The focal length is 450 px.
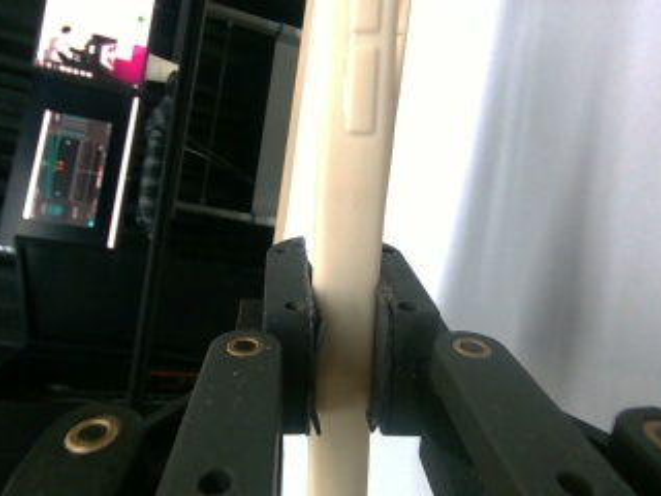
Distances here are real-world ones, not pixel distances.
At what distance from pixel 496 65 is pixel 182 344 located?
1.39 meters

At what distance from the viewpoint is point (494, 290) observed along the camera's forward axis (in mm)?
189

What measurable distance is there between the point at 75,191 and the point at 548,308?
1.51 meters

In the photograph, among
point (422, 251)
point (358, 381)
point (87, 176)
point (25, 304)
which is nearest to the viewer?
point (358, 381)

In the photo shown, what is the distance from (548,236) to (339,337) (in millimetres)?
115

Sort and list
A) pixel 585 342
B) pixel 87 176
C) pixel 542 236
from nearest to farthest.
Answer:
pixel 585 342 → pixel 542 236 → pixel 87 176

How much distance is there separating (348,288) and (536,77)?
14.7cm

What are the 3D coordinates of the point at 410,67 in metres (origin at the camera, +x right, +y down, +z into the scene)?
(0.047, -0.108, 0.272)

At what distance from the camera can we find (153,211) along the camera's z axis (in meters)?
1.11

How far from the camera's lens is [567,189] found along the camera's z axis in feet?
0.54

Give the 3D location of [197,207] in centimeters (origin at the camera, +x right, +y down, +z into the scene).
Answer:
(-48.0, -14.4, 157.2)

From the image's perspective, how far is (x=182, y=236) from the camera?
1.57 m

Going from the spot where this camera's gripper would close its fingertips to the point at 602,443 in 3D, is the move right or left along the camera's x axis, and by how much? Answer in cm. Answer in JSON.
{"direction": "right", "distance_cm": 3.8}

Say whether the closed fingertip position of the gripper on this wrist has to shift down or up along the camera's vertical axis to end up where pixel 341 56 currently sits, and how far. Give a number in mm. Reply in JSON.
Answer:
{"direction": "up", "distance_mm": 42}

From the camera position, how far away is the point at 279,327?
79mm

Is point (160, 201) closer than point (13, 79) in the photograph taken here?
Yes

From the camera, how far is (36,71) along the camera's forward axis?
1.35 meters

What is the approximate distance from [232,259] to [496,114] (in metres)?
1.51

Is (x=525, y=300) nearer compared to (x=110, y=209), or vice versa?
(x=525, y=300)

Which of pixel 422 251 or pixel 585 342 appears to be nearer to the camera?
pixel 585 342

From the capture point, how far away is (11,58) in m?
1.55

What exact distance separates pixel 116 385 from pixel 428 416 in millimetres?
1494

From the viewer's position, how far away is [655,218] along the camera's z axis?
0.14 meters

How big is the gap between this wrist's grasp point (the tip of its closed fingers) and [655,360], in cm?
9.6

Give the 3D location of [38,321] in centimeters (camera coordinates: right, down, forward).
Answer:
(-86.7, 21.8, 125.1)

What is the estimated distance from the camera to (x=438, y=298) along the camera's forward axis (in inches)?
8.61

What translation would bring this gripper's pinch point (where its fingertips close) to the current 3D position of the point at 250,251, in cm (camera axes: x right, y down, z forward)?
(-30.1, 0.4, 155.2)
